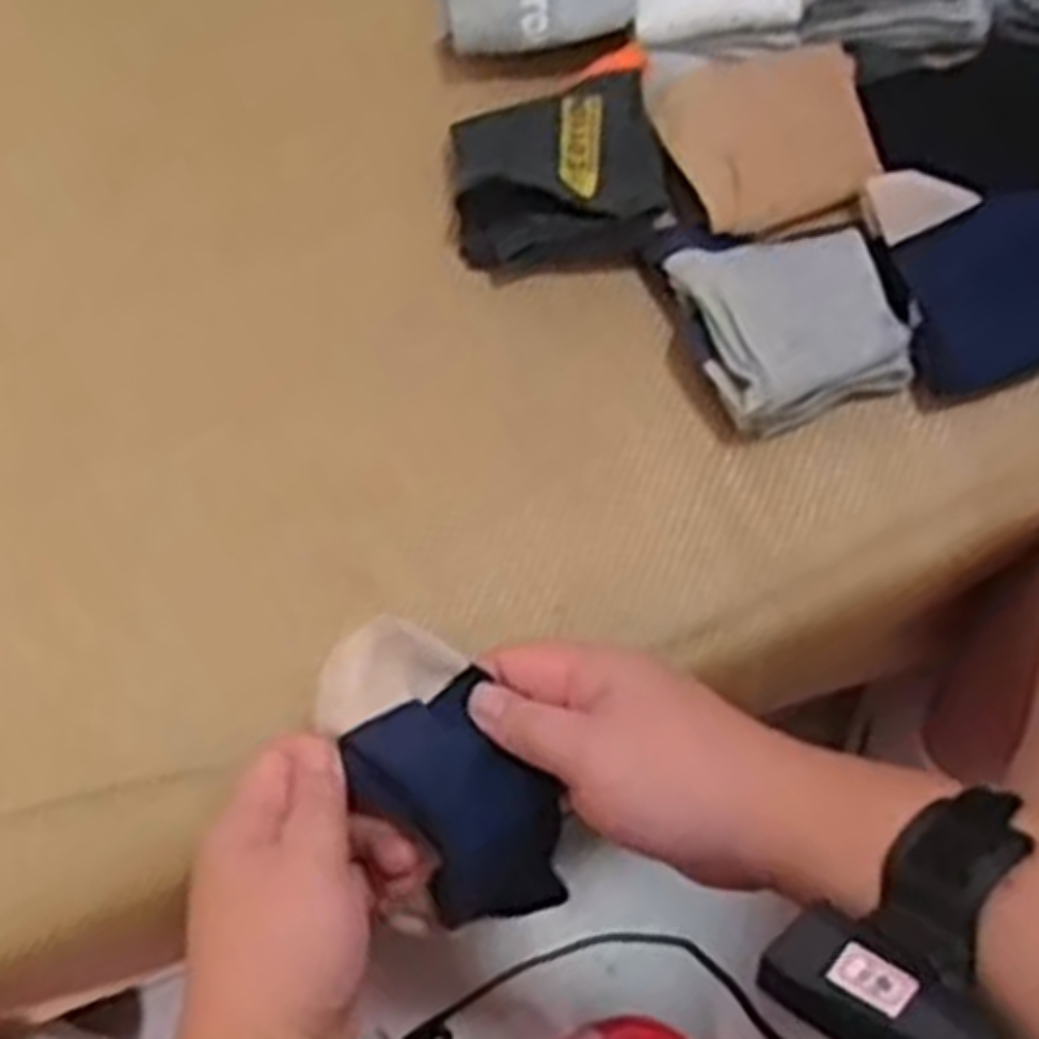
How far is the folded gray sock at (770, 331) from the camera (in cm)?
63.7
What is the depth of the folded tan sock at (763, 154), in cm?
65.0
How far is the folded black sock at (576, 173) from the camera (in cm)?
65.1
